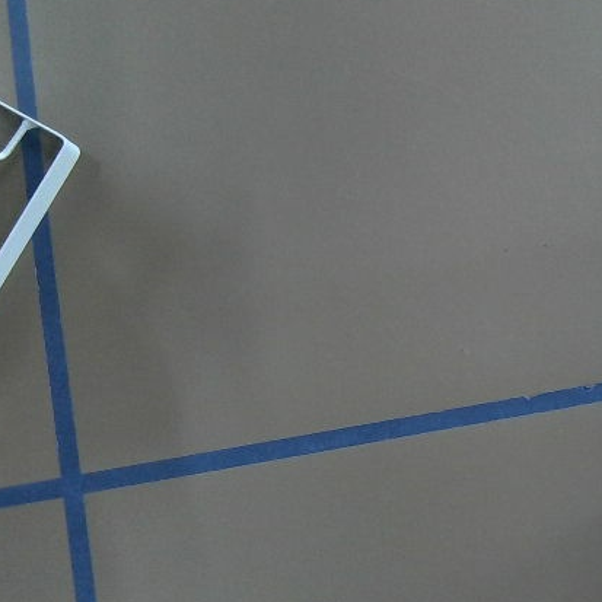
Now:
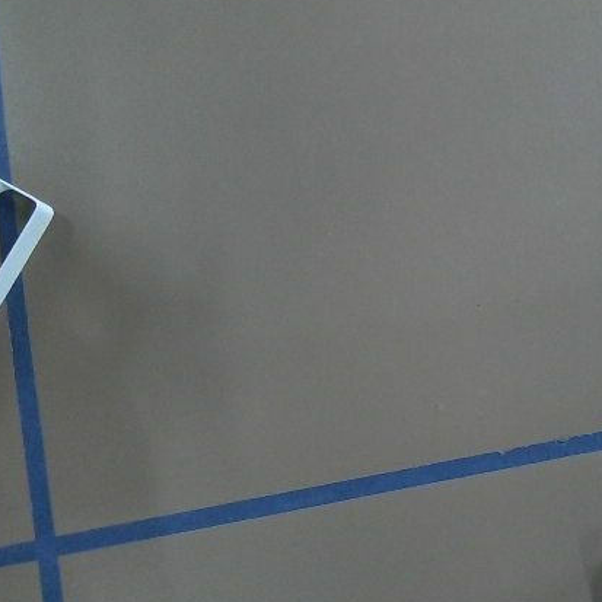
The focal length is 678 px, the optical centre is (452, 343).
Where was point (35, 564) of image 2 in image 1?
[61, 502]
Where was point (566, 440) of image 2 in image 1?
[592, 387]
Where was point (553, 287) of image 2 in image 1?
[581, 234]
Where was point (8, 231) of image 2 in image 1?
[34, 169]
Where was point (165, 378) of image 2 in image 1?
[191, 319]
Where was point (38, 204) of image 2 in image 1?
[65, 143]
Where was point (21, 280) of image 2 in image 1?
[47, 219]
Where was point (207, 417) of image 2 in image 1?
[233, 358]
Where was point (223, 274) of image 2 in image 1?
[250, 216]
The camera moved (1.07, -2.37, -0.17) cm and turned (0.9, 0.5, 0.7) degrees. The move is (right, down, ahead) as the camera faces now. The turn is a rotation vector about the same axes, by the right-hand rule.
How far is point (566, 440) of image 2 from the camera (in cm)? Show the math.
Match in image 1: (592, 387)
Lens distortion: small
Without the rotation = (592, 387) rotated by (-0.9, -0.5, -0.7) degrees = (587, 396)
Disparity in y = 396 - 440 = -44 px
Pixels from centre = 396 - 343 = 53 px
Depth = (focal length · move down - pixels from centre · move ahead) / disparity = (678 · (-2.37) - 53 · (-0.17)) / (-44) = (-1606.86 - (-9.01)) / (-44) = -1597.85 / (-44) = 36.3 cm
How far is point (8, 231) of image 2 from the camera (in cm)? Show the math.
Match in image 1: (34, 169)
Lens distortion: small
Without the rotation = (34, 169) rotated by (-0.9, -0.5, -0.7) degrees = (25, 185)
Disparity in y = 185 - 231 = -46 px
Pixels from centre = 185 - 343 = -158 px
Depth = (focal length · move down - pixels from centre · move ahead) / disparity = (678 · (-2.37) - (-158) · (-0.17)) / (-46) = (-1606.86 - 26.86) / (-46) = -1633.72 / (-46) = 35.5 cm
